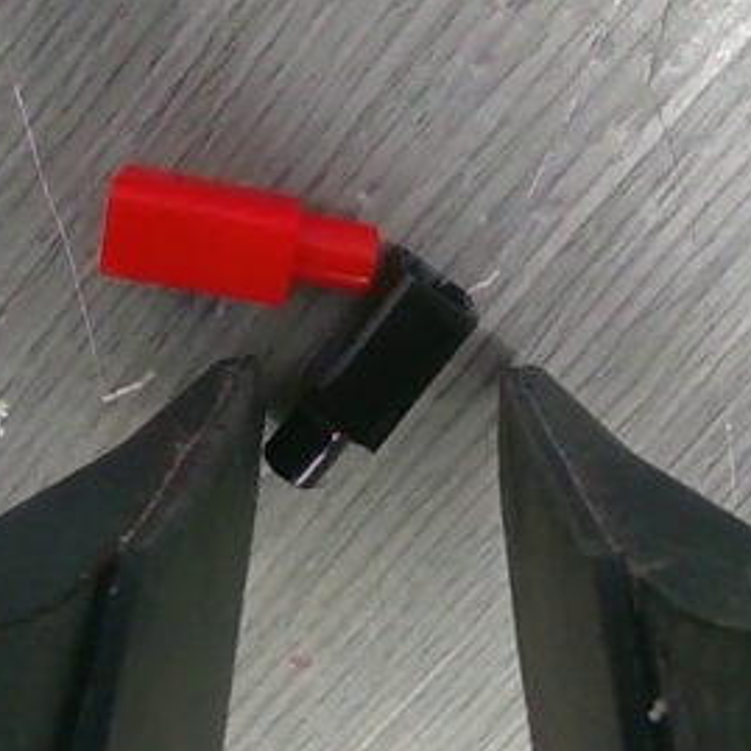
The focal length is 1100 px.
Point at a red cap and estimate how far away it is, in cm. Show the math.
Pixel: (227, 241)
Opposite edges: (108, 218), (375, 265)
Apparent size = sqrt((375 - 108)^2 + (265 - 218)^2) = 271 px
Real size: about 3.3 cm
Depth = focal length * real size / apparent size = 1100 * 3.3 / 271 = 13.4 cm
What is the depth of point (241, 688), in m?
0.165
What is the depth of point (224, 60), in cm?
14.0
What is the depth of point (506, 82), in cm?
14.3
